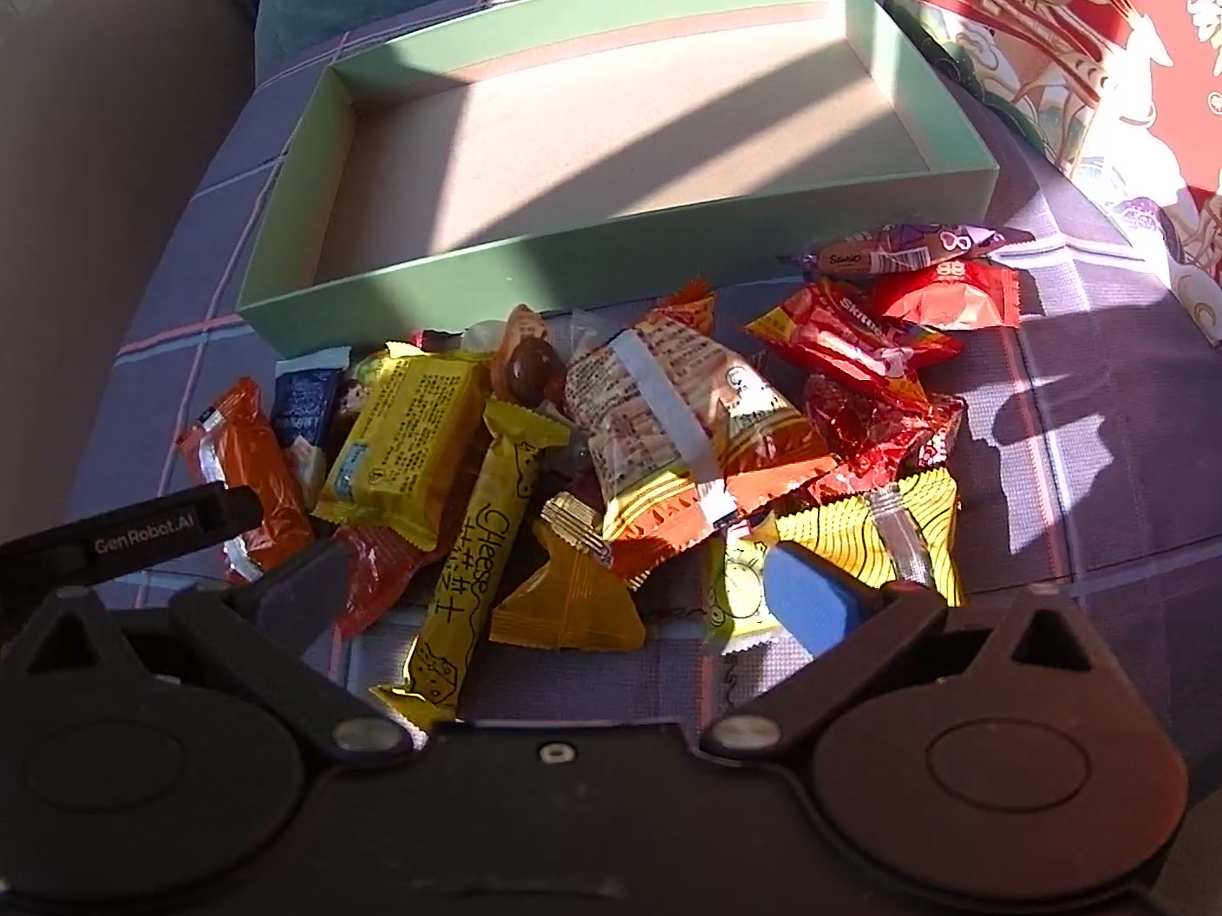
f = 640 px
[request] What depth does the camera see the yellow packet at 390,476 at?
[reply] 239 millimeters
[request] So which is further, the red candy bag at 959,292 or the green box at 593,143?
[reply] The green box
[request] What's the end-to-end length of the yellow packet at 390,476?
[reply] 75 millimeters
